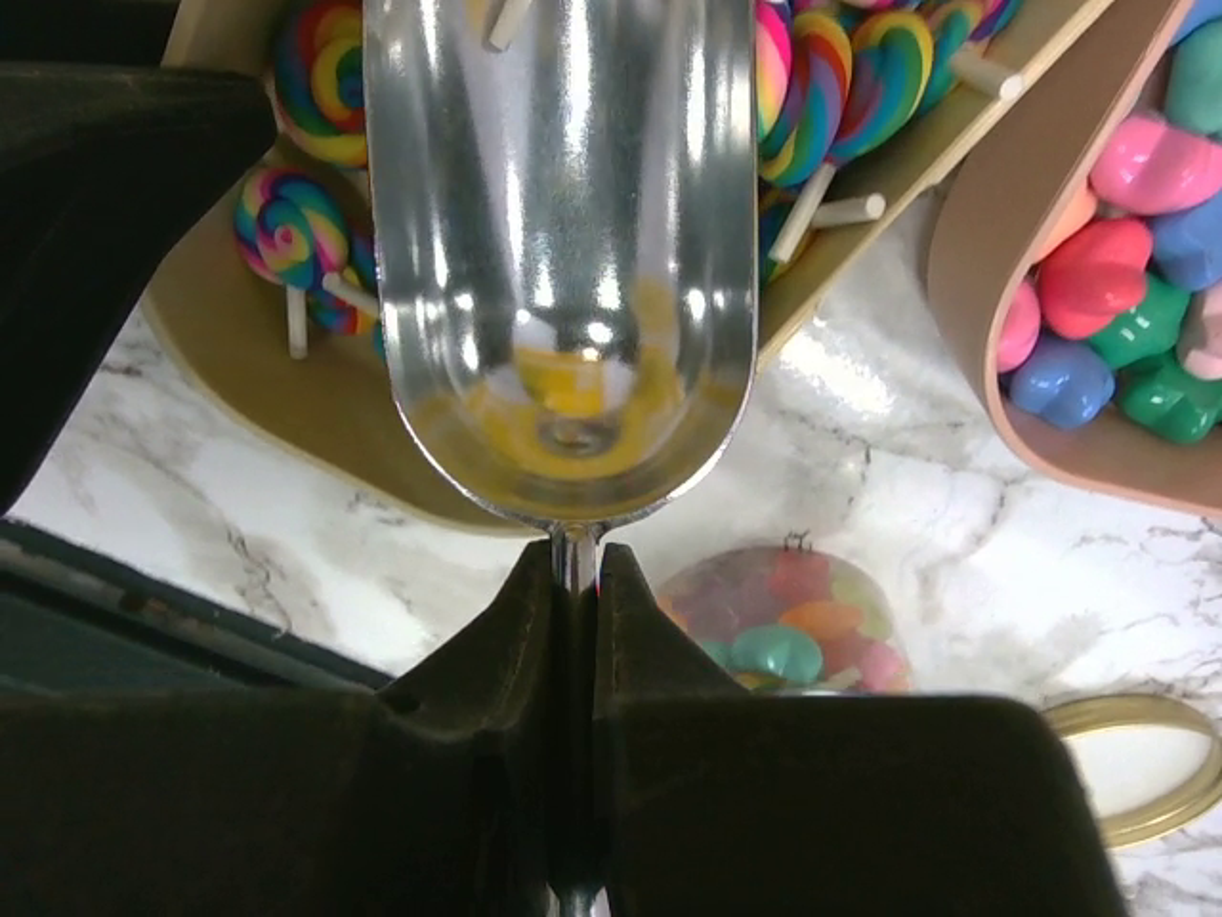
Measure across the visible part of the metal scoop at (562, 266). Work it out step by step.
Actual size ≈ 5.6 cm
Edge pixels: (378, 270), (756, 263)
Size in the image = √((756 - 378)² + (270 - 263)²) = 378 px
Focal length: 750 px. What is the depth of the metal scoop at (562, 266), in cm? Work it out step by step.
Distance from the camera = focal length · actual size / size in the image = 750 · 5.6 / 378 = 11.1 cm
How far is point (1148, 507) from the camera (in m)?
0.203
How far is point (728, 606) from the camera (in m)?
0.207
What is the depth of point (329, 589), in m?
0.231
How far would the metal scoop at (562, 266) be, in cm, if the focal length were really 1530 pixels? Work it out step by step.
Distance from the camera = focal length · actual size / size in the image = 1530 · 5.6 / 378 = 22.7 cm
